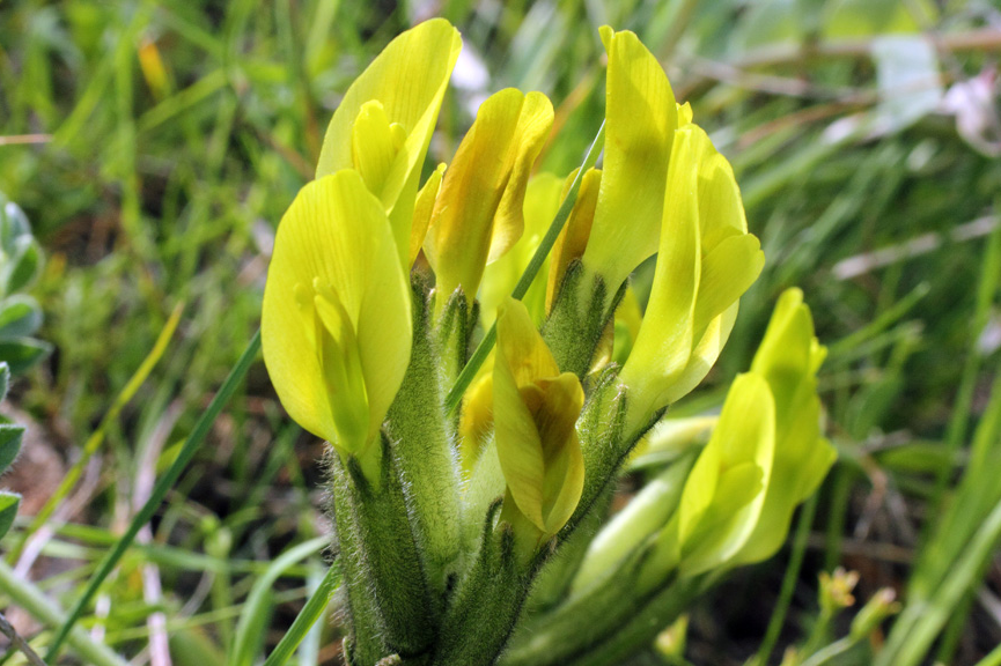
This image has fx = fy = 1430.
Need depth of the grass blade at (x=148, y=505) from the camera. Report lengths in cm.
9.0 centimeters

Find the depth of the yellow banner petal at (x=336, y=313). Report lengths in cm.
7.0 centimeters

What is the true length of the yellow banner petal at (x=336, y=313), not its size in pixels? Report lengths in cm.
1.3 centimeters

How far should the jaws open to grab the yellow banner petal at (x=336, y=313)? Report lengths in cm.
0.7 centimeters

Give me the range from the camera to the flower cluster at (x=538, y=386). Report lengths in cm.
7.3 centimeters

